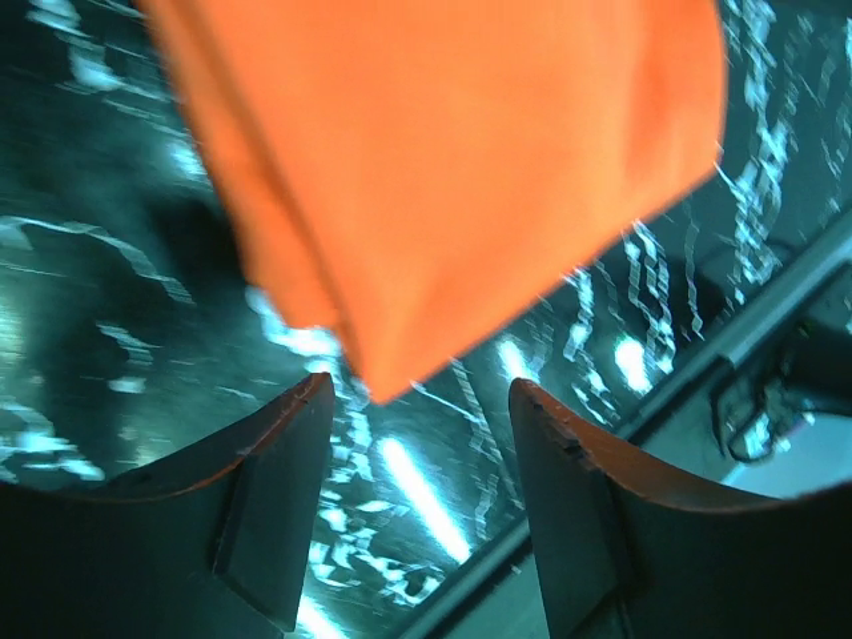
Under 0.03 meters from my fingertips to the orange cloth at (418, 160)?
A. Yes
B. No
-> B
